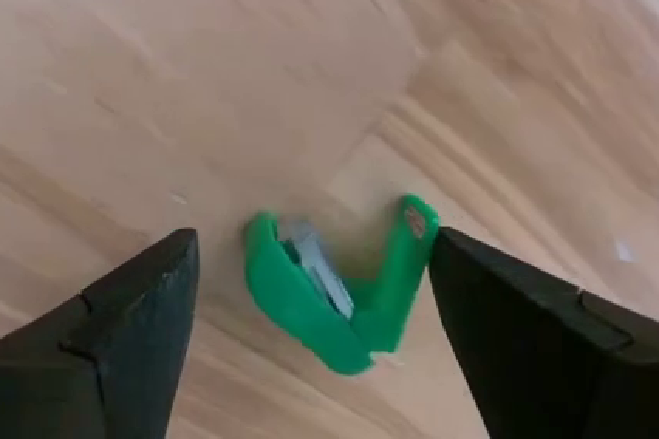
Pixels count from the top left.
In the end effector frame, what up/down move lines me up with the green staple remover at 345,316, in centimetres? A correction of 1.8 centimetres down.
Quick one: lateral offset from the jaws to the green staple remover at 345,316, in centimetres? For the green staple remover at 345,316: 0.6 centimetres to the right.
